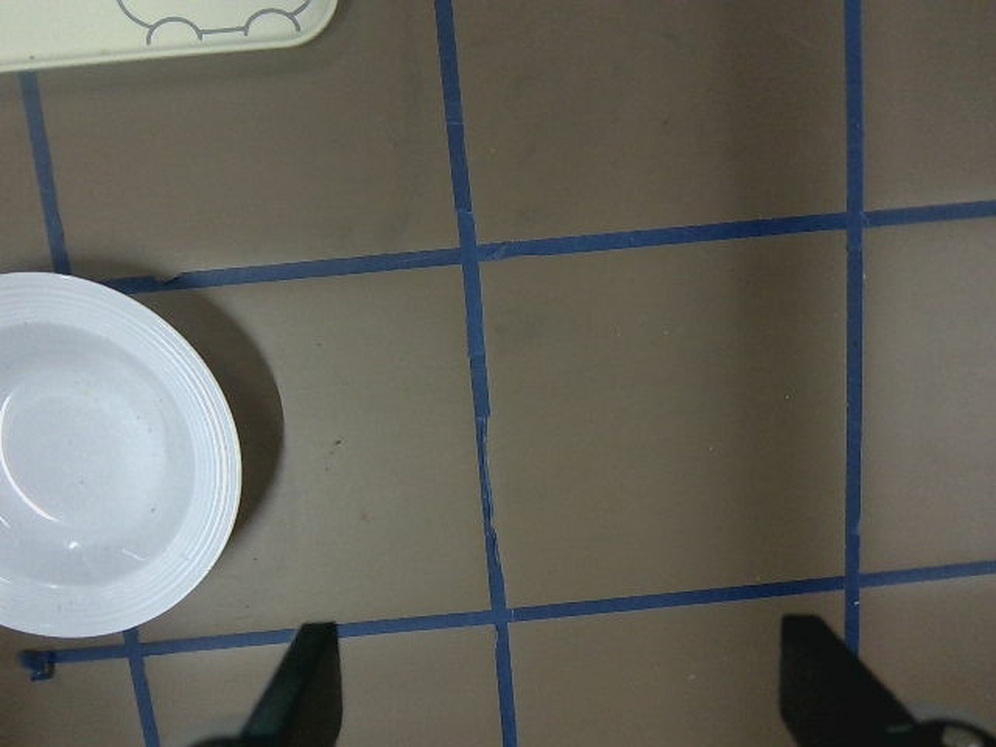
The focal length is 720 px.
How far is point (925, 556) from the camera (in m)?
0.49
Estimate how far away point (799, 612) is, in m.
0.49
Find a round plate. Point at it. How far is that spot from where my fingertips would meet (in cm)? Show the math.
Where the fingertips would meet: at (555, 639), depth ≈ 16.0 cm
Round plate: at (122, 467), depth ≈ 45.3 cm
Ahead = object depth − fingertip depth = 45.3 − 16.0 = 29.3 cm
Right of the fingertips ≈ -25.4 cm
Down from the fingertips ≈ 0.2 cm
Straight-line distance = √(ahead² + right² + down²) = √(29.3² + (-25.4)² + 0.2²) = 38.8 cm
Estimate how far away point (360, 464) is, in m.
0.46
